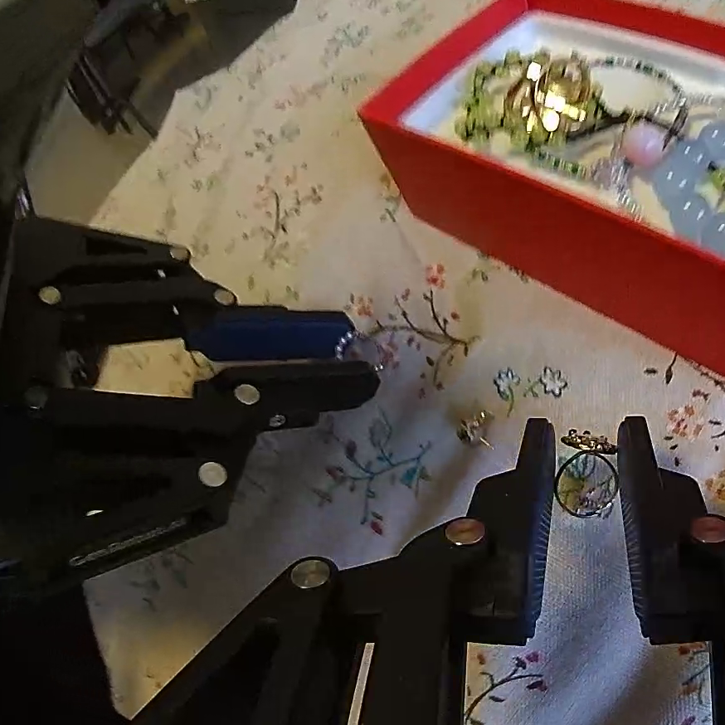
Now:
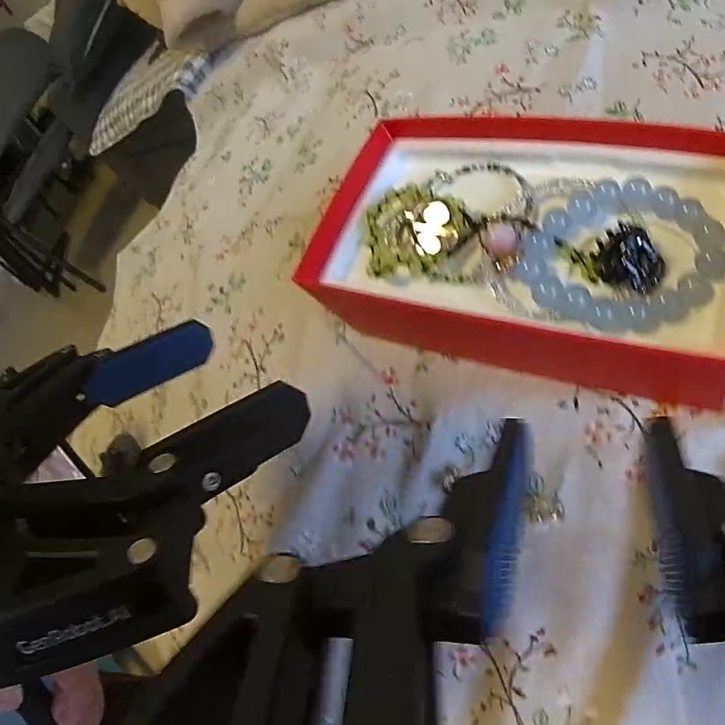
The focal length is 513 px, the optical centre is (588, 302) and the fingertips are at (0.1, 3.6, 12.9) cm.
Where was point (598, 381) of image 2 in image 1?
[706, 356]
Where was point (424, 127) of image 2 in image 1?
[570, 3]
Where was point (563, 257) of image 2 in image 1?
[715, 183]
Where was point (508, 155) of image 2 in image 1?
[667, 59]
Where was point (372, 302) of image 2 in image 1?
[460, 158]
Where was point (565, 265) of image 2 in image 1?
[715, 192]
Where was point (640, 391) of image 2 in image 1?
out of view
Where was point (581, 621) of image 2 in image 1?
[592, 655]
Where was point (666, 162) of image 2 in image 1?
out of view
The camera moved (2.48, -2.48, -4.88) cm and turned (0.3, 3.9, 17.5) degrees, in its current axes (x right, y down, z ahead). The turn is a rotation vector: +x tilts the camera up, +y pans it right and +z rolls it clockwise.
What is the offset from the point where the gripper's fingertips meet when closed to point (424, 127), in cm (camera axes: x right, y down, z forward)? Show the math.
Match in image 1: (570, 3)
Lens distortion: too large to triangulate
Depth by eye ≈ 22.3 cm
Right of the camera ≈ -7.7 cm
Down from the camera ≈ -8.3 cm
From the fingertips = (right, down, depth) − fingertips = (-7.7, -8.3, 22.3) − (0.1, 3.6, 12.9) = (-7.8, -11.9, 9.4) cm
Would the fingertips close on that exact spot? no
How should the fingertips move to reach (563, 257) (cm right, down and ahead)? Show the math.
Match in image 1: (715, 183)
Lens distortion: small
With the camera's turn undone = (715, 183) rotated by (-0.3, -3.9, -17.5) degrees = (638, 160)
Parallax in y = 160 − 257 = -97 px
Pixels from centre = 160 − 302 = -142 px
Depth = (focal length × move down − pixels from centre × move ahead) ÷ parallax = (513 × (-2.48) − (-142) × (-4.88)) ÷ (-97) = (-1272.24 − 692.96) ÷ (-97) = -1965.2 ÷ (-97) = 20.3 cm
Right of the camera = (x − centre x) × depth ÷ focal length = (563 − 588) × 20.3 ÷ 513 = -1.0 cm
Down from the camera = (y − centre y) × depth ÷ focal length = (257 − 302) × 20.3 ÷ 513 = -1.8 cm
From the fingertips = (right, down, depth) − fingertips = (-1.0, -1.8, 20.3) − (0.1, 3.6, 12.9) = (-1.1, -5.4, 7.4) cm
Would the fingertips close on that exact spot? no
